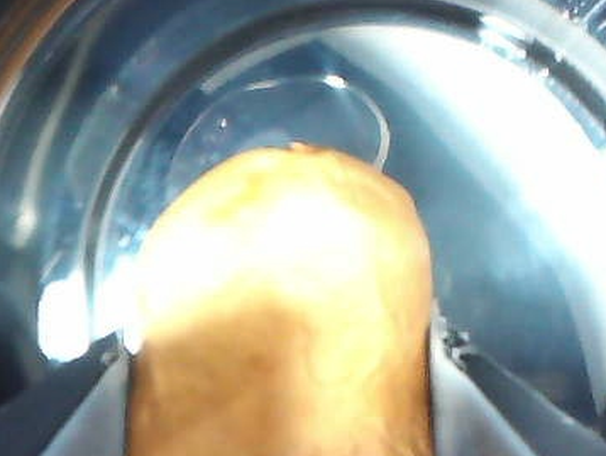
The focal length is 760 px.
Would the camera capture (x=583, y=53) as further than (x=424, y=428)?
Yes

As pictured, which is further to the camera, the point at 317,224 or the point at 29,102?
the point at 29,102

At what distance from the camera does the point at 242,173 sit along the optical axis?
12.6cm

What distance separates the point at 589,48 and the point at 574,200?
3.5 centimetres

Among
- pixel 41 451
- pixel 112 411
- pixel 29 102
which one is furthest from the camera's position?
pixel 29 102

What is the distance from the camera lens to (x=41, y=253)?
17.1cm

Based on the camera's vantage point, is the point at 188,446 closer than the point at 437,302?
Yes

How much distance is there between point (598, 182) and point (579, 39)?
3.4cm

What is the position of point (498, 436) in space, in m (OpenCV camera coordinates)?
(0.026, 0.028, 0.103)

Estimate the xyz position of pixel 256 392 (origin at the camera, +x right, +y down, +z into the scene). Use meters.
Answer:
(-0.007, 0.025, 0.119)

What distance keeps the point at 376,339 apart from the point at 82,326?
0.081 metres

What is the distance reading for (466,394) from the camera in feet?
0.374

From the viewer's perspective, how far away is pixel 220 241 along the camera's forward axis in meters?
0.122

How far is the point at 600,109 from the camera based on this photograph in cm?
18.2

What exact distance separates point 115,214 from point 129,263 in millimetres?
12

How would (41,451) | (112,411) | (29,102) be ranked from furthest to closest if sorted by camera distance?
(29,102) → (112,411) → (41,451)

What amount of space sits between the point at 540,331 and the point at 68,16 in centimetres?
12.5

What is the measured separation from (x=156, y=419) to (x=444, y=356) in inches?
1.84

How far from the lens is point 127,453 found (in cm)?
12.1

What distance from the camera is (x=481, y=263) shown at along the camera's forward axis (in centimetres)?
17.5

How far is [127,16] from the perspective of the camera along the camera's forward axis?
165 mm

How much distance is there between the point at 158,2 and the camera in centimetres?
16.6

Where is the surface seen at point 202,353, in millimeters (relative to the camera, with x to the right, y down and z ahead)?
(-16, 20, 121)
